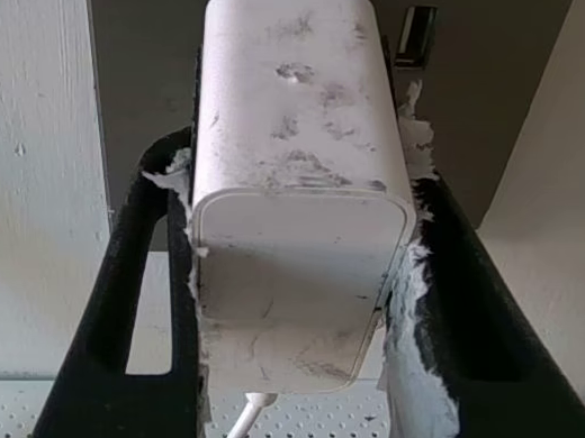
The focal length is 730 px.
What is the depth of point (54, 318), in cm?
20.8
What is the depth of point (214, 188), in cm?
9.9
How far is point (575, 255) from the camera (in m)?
0.186
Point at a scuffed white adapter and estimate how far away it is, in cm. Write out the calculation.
Location: (302, 225)
Edge pixels: (193, 187), (409, 192)
Span in the image = √((409 - 193)² + (192 - 187)²) = 216 px
Physical span ≈ 2.9 cm
Distance from the camera = focal length · physical span / span in the image = 730 · 2.9 / 216 = 9.8 cm
